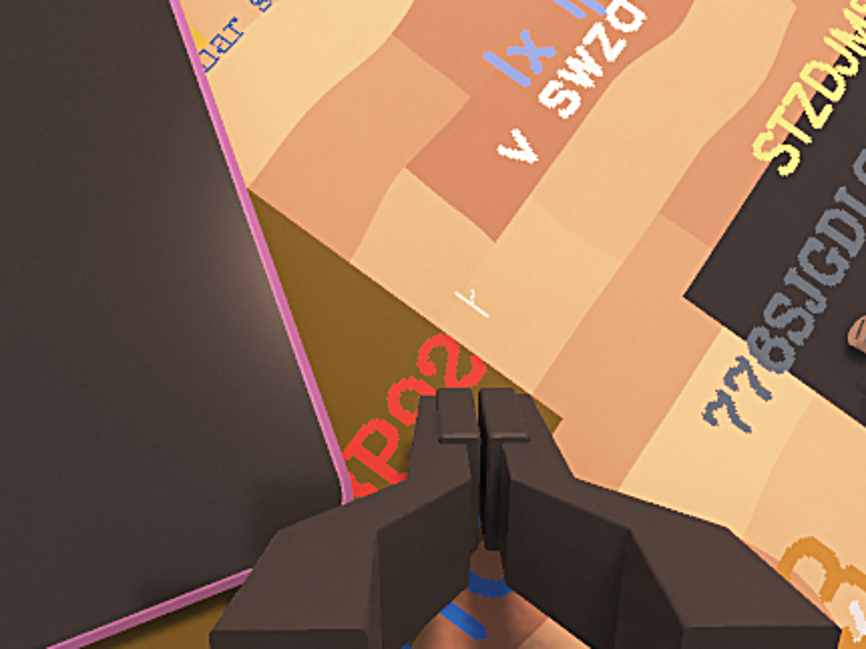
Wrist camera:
What is the two-direction offset between the gripper axis and pixel (700, 25) (centimeters)? Just the number. Positive means right and down.
5.8, -7.5
Determine the left-right offset of the phone @ (49, 316) from the fingertips. Answer in centimeters. Just the number. Positive means right.
-7.8
Do you need to move left to be aligned with pixel (342, 131)?
Yes
Estimate the distance between the camera and the phone @ (49, 316). Answer in centimeters. Just the number.
13.0
What is the separation between the fingertips and pixel (242, 308) (centimeters)? Just the number.
5.1
Tell me the distance from the camera to pixel (342, 131). Answer in centimeters. Just the number.
15.3
Along the approach axis only, how far from the fingertips to pixel (700, 25) (centimeters)? Just the number.
7.1
